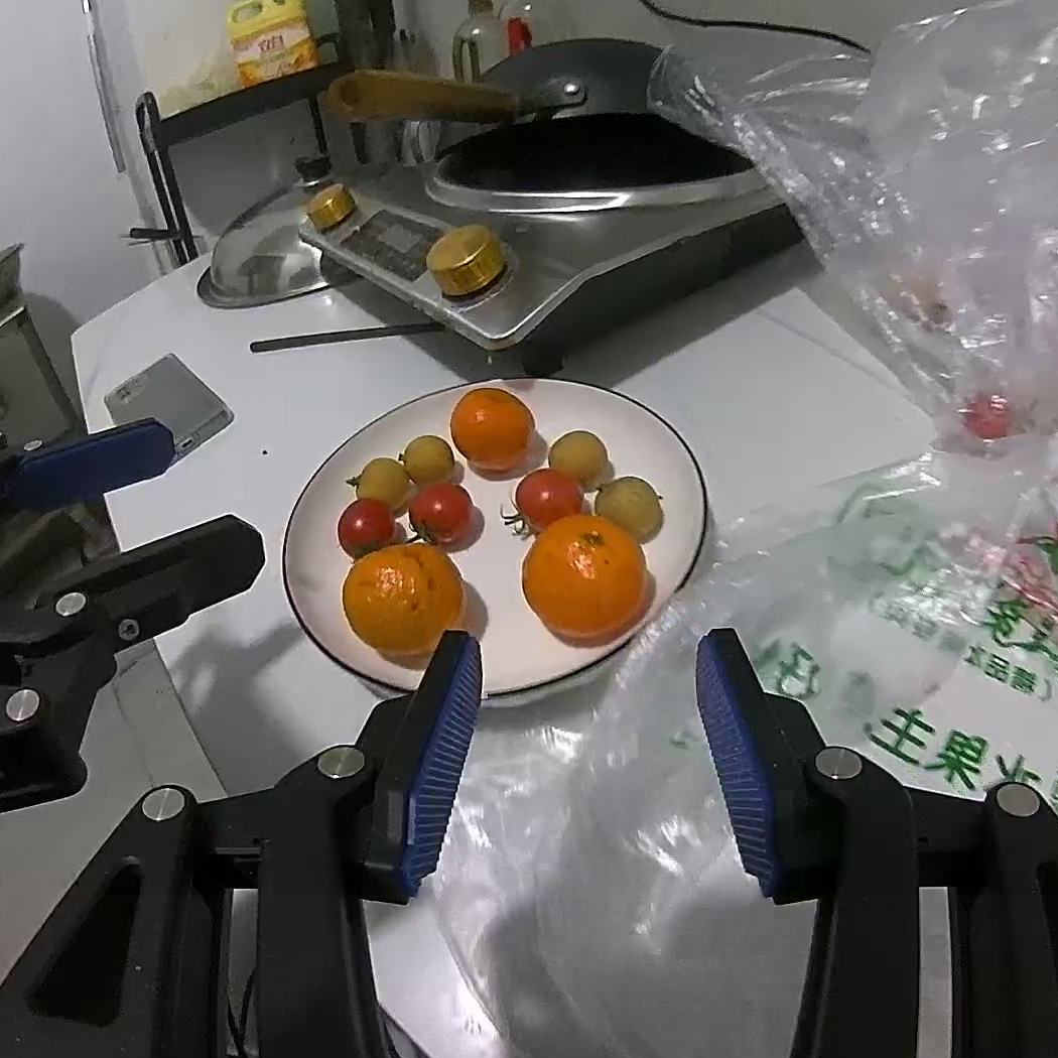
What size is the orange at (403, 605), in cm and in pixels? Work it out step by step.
Real size ≈ 3.9 cm
Edge pixels: (394, 546), (412, 655)
Size in pixels = sqrt((412 - 394)^2 + (655 - 546)^2) = 110 px
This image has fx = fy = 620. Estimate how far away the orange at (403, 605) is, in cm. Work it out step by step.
Depth = focal length * real size / size in pixels = 620 * 3.9 / 110 = 22.0 cm
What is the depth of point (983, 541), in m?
0.220
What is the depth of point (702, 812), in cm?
17.9
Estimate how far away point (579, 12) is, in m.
0.642
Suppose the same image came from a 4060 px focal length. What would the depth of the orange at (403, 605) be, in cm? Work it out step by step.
Depth = focal length * real size / size in pixels = 4060 * 3.9 / 110 = 143.9 cm
